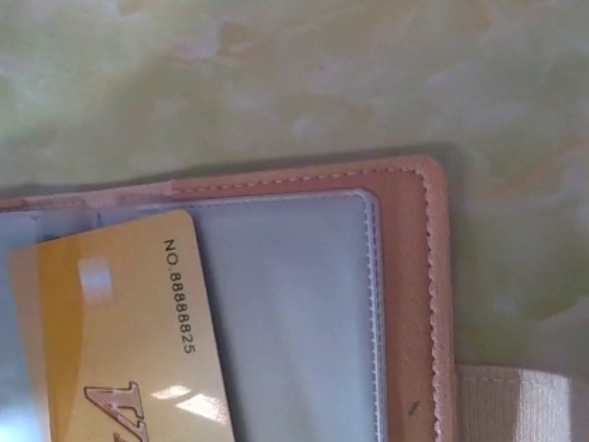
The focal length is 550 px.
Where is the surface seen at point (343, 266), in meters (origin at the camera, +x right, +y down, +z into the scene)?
(0.010, 0.009, 0.112)

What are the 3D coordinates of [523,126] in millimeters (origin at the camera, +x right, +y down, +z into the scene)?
(43, -18, 105)

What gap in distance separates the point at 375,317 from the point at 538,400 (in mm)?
35

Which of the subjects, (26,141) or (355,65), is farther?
(26,141)

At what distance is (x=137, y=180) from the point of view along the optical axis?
134 millimetres

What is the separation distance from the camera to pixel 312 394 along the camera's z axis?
0.11 meters

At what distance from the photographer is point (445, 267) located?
0.11 metres

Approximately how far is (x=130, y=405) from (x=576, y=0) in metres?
0.12

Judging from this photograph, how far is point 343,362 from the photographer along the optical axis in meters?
0.11

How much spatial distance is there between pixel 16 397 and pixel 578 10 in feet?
0.50

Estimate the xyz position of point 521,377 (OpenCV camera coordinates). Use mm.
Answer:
(44, 30, 104)

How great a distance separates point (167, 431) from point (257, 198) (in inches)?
2.19

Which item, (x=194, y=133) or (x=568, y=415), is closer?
(x=568, y=415)

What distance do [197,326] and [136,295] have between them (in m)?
0.02

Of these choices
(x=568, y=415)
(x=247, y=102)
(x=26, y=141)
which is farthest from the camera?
(x=26, y=141)

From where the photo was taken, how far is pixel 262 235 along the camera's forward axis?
0.386ft

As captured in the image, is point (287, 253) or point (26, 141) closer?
point (287, 253)

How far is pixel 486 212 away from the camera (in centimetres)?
10.7

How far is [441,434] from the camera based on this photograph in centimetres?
10.6

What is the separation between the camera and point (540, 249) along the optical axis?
0.10 m

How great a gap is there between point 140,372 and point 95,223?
1.43 inches

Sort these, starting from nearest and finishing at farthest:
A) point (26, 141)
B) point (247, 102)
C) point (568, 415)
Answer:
1. point (568, 415)
2. point (247, 102)
3. point (26, 141)

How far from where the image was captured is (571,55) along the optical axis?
4.03 inches
